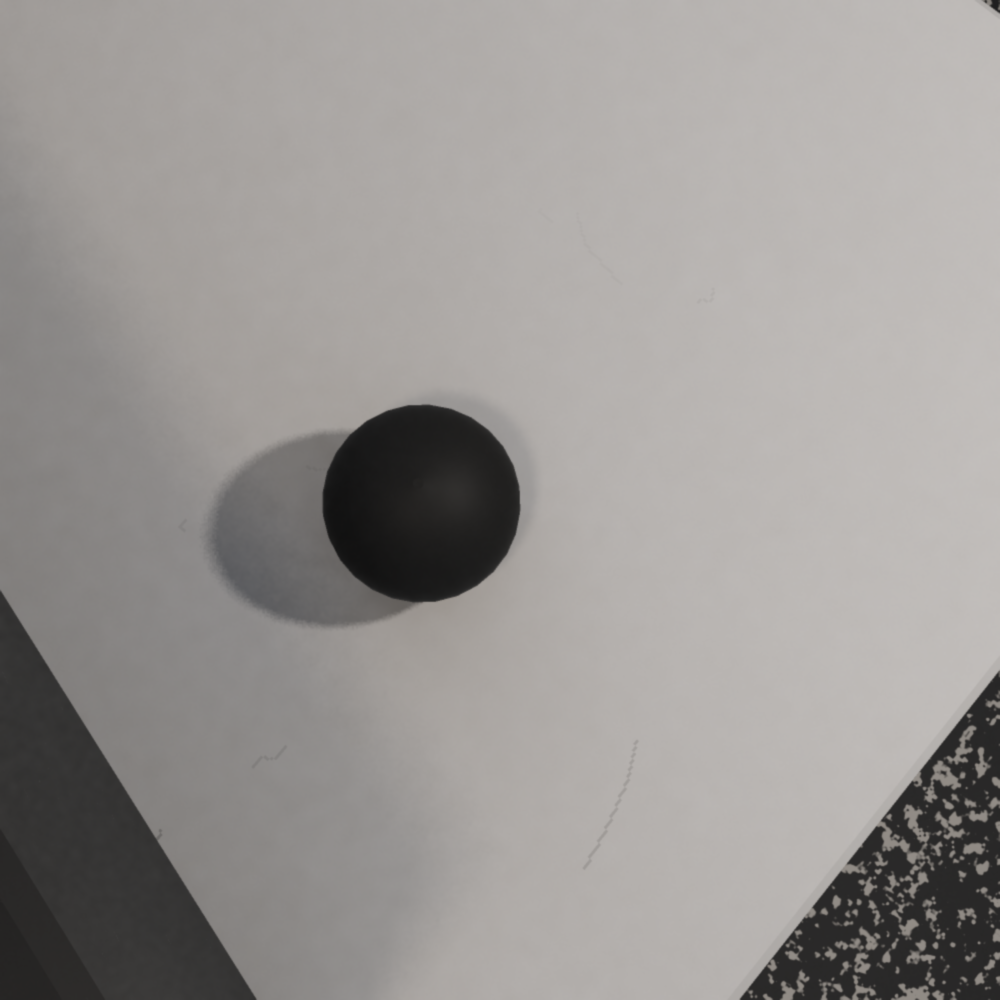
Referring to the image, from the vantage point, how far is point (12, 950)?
1.516 ft

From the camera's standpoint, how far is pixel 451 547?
0.45 meters

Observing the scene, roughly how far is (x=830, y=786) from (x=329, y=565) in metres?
0.11

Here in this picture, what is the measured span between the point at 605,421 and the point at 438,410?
4.6 centimetres

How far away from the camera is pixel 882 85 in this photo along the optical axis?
1.643 ft

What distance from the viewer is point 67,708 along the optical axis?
462 mm

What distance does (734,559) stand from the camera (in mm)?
481

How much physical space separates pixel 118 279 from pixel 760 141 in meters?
0.14

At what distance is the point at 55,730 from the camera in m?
0.42

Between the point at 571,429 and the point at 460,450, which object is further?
the point at 571,429

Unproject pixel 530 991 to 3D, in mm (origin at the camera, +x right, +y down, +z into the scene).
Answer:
(6, 99, 464)

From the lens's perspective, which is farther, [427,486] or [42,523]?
[42,523]

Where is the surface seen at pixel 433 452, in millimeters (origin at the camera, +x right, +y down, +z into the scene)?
(-13, -9, 445)

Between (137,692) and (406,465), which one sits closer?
(406,465)

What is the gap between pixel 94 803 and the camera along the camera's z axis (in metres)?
0.41

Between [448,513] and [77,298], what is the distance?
0.341 ft

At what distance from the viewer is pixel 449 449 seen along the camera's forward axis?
1.465 feet
